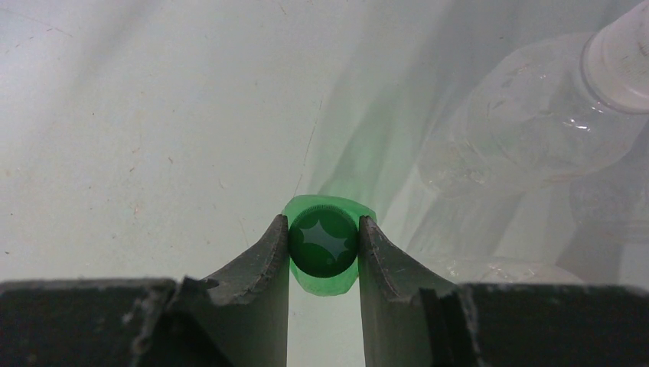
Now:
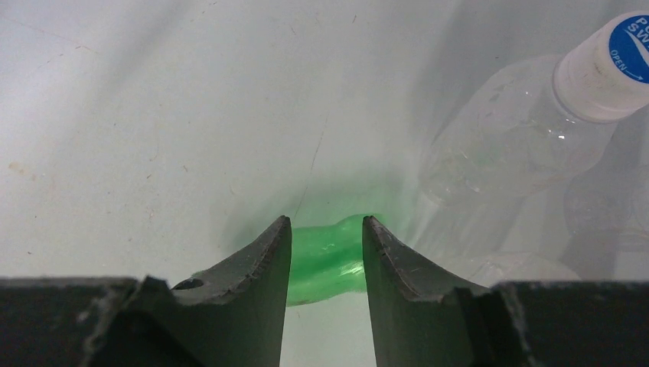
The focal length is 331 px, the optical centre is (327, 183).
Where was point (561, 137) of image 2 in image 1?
[586, 128]
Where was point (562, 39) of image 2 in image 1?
[570, 17]
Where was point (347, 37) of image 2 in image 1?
[342, 16]
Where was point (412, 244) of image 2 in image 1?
[409, 236]
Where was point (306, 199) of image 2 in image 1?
[299, 191]
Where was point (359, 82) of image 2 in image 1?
[354, 66]
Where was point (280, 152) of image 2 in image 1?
[271, 142]
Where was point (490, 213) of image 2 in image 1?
[493, 204]
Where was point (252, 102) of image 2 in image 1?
[240, 88]
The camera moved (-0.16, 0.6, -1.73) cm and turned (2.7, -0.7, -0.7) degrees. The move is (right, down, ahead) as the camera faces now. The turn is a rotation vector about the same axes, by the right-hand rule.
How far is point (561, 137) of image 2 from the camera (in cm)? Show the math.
Match in image 1: (586, 128)
Lens distortion: small
With the camera's turn undone = (586, 128) rotated by (-2.7, 0.7, 0.7) degrees = (591, 147)
Disparity in x = 591 - 561 = 30 px
Pixels from centre = 591 - 327 = 264 px
Depth = (focal length · move right - pixels from centre · move ahead) / disparity = (331 · (-0.16) - 264 · (-1.73)) / 30 = (-52.96 - (-456.72)) / 30 = 403.76 / 30 = 13.5 cm
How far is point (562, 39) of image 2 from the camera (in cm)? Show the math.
Match in image 1: (570, 17)
Lens distortion: small
With the camera's turn undone = (570, 17) rotated by (-2.7, 0.7, 0.7) degrees = (573, 38)
Disparity in x = 573 - 562 = 11 px
Pixels from centre = 573 - 327 = 246 px
Depth = (focal length · move right - pixels from centre · move ahead) / disparity = (331 · (-0.16) - 246 · (-1.73)) / 11 = (-52.96 - (-425.58)) / 11 = 372.62 / 11 = 33.9 cm
